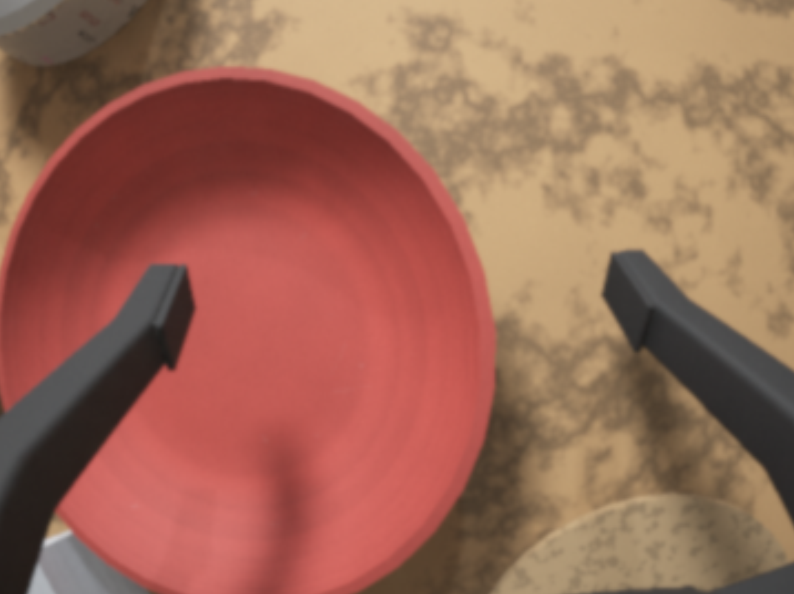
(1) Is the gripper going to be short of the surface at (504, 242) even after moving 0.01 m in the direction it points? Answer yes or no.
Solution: yes
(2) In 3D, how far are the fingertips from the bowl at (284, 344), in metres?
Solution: roughly 0.042 m
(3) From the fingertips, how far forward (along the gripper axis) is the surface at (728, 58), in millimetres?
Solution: About 37 mm.
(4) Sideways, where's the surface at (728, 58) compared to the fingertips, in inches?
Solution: About 3.6 in right, I think.
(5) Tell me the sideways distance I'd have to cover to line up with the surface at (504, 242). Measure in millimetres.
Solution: 27 mm right, roughly.
